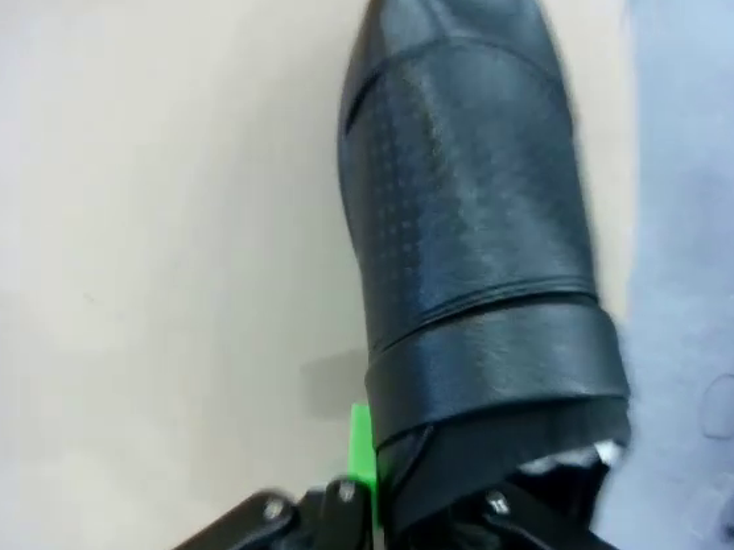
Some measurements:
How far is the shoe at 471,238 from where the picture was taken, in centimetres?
Roughly 10.5 centimetres.

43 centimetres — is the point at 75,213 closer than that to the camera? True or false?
True

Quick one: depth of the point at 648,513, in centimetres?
125.1 centimetres, roughly.

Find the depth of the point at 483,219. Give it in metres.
That's 0.106 metres.

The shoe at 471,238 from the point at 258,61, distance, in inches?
Looks like 5.5 inches.

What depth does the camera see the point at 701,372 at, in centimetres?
About 119.4 centimetres from the camera.

